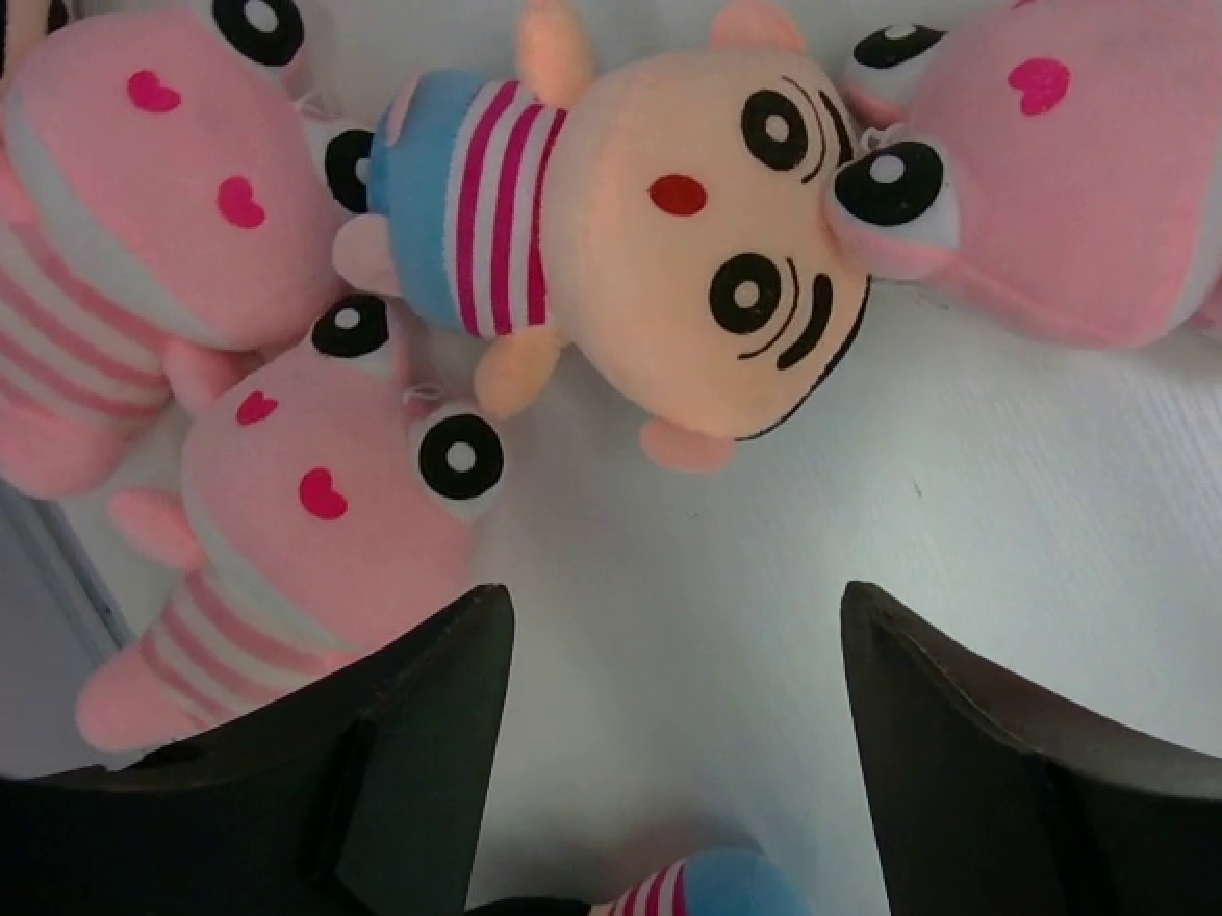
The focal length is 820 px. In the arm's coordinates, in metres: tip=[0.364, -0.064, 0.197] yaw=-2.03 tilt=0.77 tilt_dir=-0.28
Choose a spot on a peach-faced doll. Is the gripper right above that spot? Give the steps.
Peach-faced doll: at (658, 230)
Where the gripper would land: (754, 496)
Offset right in the picture ≈ -0.018 m
Offset up in the picture ≈ 0.084 m
Picture right, in the arm's axes = (cos(yaw), sin(yaw)) = (cos(-2.03), sin(-2.03)) = (-0.443, -0.896)
Picture up, in the arm's axes = (-sin(yaw), cos(yaw)) = (0.896, -0.443)
Move = offset right × picture right + offset up × picture up = -0.018 × (-0.443, -0.896) + 0.084 × (0.896, -0.443) = (0.083, -0.021) m
New position = tip + move = (0.364, -0.064) + (0.083, -0.021) = (0.447, -0.085) m
Length of the move = √(0.083² + (-0.021)²) = 0.086 m
Lined up (within 0.02 m)? 0.086 ≥ 0.02, so no
